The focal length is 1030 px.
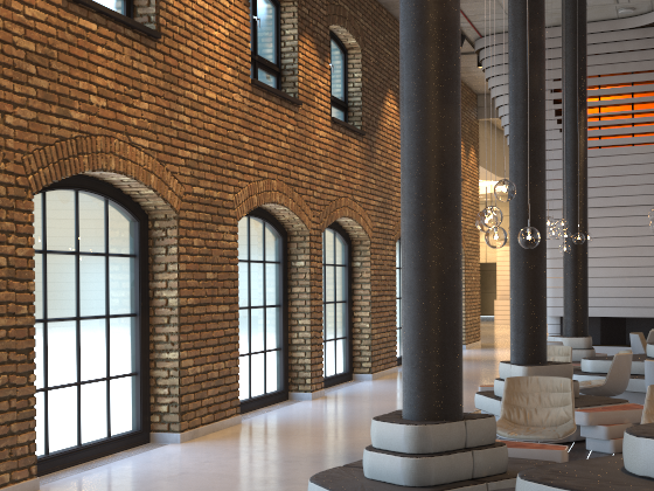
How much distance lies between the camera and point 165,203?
9.89 m

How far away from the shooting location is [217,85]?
36.2 feet

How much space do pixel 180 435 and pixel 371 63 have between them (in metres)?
8.42

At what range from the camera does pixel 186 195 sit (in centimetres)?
1026

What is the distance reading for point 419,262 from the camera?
619cm

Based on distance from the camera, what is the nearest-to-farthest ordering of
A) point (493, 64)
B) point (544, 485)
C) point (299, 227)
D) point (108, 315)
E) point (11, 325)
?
1. point (544, 485)
2. point (11, 325)
3. point (108, 315)
4. point (299, 227)
5. point (493, 64)

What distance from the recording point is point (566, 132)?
51.0ft

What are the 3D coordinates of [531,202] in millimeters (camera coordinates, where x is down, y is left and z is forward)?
(-428, -2071, 10364)

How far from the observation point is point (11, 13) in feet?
25.1

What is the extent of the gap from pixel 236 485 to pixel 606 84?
42.2 ft

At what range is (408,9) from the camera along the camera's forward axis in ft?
20.6

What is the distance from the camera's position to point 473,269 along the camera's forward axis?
2463 cm

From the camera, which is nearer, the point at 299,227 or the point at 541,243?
the point at 541,243

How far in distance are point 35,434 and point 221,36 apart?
5066 mm

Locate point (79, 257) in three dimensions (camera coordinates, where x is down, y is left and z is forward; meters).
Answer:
(0.11, 2.16, 9.10)

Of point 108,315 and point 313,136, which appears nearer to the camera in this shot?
point 108,315

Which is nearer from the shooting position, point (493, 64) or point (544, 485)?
point (544, 485)

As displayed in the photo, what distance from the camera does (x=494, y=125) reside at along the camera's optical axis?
30.3 meters

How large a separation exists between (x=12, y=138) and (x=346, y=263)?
8.47 metres

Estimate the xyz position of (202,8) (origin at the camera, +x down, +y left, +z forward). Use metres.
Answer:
(-2.41, 1.27, 10.71)

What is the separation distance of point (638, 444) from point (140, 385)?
21.6 ft

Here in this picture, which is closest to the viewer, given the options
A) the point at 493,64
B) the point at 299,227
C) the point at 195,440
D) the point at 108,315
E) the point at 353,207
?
the point at 108,315

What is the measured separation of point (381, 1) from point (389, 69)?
118cm
